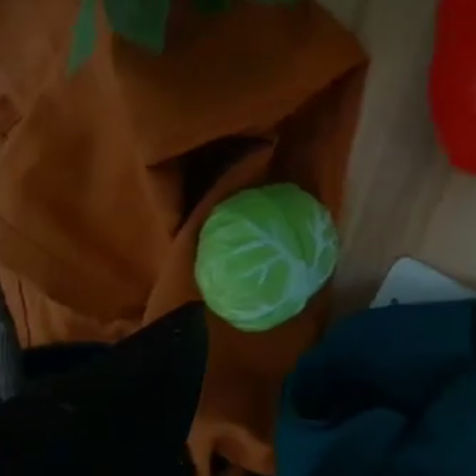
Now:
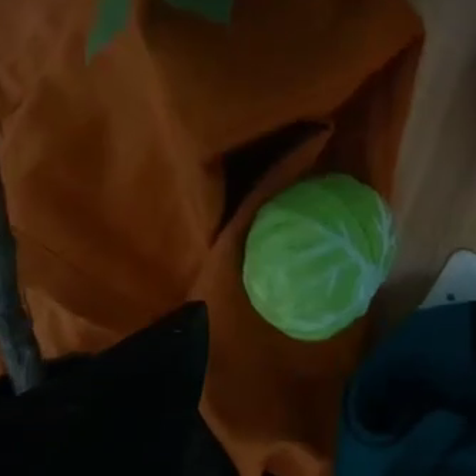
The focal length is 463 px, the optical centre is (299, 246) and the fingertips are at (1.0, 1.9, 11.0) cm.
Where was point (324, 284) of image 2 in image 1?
[255, 277]
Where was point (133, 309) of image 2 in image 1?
[110, 300]
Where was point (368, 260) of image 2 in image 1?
[298, 258]
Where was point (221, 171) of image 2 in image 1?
[179, 178]
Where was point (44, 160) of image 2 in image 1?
[38, 164]
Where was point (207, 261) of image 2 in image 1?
[167, 256]
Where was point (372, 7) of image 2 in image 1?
[316, 39]
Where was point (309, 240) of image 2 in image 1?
[243, 237]
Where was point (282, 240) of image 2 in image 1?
[222, 237]
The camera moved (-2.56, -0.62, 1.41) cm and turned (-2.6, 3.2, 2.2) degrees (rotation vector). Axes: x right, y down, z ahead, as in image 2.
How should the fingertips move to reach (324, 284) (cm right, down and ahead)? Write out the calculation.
In image 1: (255, 277)
Lens distortion: small
Corrected for the turn = (255, 277) rotated by (2.6, -3.2, -2.2) degrees = (230, 258)
Disparity in x = 230 − 324 = -94 px
Pixels from centre = 230 − 299 = -69 px
Depth = (focal length × move right − pixels from centre × move ahead) ÷ disparity = (463 × (-2.56) − (-69) × 1.41) ÷ (-94) = (-1185.28 − (-97.29)) ÷ (-94) = -1087.99 ÷ (-94) = 11.6 cm
Right of the camera = (x − centre x) × depth ÷ focal length = (324 − 299) × 11.6 ÷ 463 = 0.6 cm
Down from the camera = (y − centre y) × depth ÷ focal length = (284 − 246) × 11.6 ÷ 463 = 1.0 cm
Offset = (right, down, depth) − fingertips = (0.6, 1.0, 11.6) − (1.0, 1.9, 11.0) = (-0.4, -0.9, 0.6) cm
Between the fingers? maybe
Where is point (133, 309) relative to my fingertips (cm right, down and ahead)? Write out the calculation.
In image 1: (110, 300)
Lens distortion: small
Corrected for the turn = (110, 300) rotated by (2.6, -3.2, -2.2) degrees = (82, 288)
Disparity in x = 82 − 133 = -51 px
Pixels from centre = 82 − 299 = -217 px
Depth = (focal length × move right − pixels from centre × move ahead) ÷ disparity = (463 × (-2.56) − (-217) × 1.41) ÷ (-51) = (-1185.28 − (-305.97)) ÷ (-51) = -879.31 ÷ (-51) = 17.2 cm
Right of the camera = (x − centre x) × depth ÷ focal length = (133 − 299) × 17.2 ÷ 463 = -6.2 cm
Down from the camera = (y − centre y) × depth ÷ focal length = (309 − 246) × 17.2 ÷ 463 = 2.3 cm
Offset = (right, down, depth) − fingertips = (-6.2, 2.3, 17.2) − (1.0, 1.9, 11.0) = (-7.2, 0.4, 6.2) cm
Between the fingers? no
